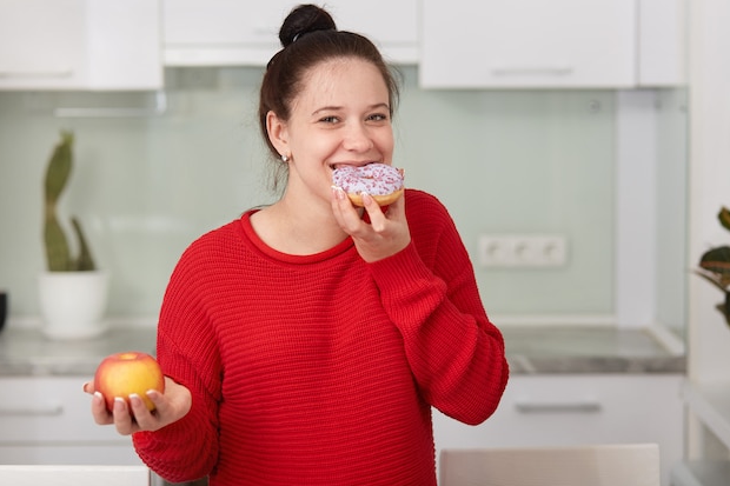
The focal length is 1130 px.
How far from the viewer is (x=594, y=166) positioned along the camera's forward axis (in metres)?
3.13

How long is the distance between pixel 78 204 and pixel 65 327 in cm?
39

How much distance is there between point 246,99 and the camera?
3.12 meters

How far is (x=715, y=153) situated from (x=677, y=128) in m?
0.25

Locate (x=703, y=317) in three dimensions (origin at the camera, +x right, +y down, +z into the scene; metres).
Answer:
(0.79, 0.17, 2.65)

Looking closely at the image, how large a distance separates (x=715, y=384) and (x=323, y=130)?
1.51m

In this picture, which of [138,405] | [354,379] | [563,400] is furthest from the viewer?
[563,400]

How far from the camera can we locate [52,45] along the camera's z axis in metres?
2.80

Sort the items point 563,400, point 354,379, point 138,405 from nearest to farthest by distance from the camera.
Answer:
point 138,405 < point 354,379 < point 563,400

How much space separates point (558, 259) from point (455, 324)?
1661 mm

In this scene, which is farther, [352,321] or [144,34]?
[144,34]

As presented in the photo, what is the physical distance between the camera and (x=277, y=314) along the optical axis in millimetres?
1563

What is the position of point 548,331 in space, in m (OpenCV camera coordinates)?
(0.50, 0.24, 3.08)

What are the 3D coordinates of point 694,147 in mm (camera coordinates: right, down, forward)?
(768, -222, 2646)

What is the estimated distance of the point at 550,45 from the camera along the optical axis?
9.09ft

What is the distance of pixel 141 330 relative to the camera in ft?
10.3

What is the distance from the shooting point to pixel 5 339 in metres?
2.99

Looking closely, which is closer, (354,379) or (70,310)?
(354,379)

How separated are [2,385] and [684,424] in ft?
5.36

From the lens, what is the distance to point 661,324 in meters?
3.03

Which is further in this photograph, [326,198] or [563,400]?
[563,400]

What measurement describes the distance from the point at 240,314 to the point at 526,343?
146 cm

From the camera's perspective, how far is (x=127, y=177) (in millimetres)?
3154
